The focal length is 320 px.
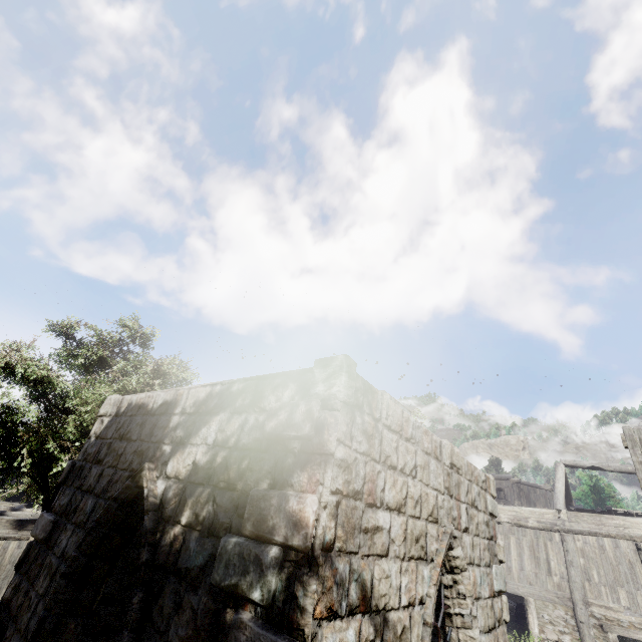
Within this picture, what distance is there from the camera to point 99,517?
4410 mm

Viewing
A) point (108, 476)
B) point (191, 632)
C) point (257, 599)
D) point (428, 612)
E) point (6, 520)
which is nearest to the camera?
point (257, 599)

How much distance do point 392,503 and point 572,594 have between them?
15.3m

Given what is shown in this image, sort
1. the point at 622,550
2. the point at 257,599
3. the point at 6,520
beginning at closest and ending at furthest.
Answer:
the point at 257,599 → the point at 622,550 → the point at 6,520

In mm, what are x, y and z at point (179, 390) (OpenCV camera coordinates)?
(-2252, 1106, 5094)

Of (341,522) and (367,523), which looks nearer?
(341,522)

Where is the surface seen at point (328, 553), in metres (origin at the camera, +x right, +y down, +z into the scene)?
(0.06, 1.86, 2.57)

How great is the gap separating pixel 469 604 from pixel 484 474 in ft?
8.37

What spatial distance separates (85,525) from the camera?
15.4 feet

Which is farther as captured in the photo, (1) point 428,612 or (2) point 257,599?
(1) point 428,612

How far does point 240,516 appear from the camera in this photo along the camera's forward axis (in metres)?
3.09

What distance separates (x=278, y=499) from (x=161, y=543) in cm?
178

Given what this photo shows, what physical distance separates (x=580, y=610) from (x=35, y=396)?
67.3 ft

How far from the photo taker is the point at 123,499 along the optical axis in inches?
171

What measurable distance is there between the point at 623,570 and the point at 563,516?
2268 millimetres

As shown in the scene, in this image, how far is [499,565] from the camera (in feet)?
20.3

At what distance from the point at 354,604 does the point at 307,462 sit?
1.18m

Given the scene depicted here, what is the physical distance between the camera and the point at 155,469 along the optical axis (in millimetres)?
4340

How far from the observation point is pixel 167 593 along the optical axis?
3.14m

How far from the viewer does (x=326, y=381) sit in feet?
10.8

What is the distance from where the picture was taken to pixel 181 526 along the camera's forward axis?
350 cm

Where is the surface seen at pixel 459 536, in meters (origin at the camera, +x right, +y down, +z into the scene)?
(2.12, 3.28, 4.89)

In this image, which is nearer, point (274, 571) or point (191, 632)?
point (274, 571)
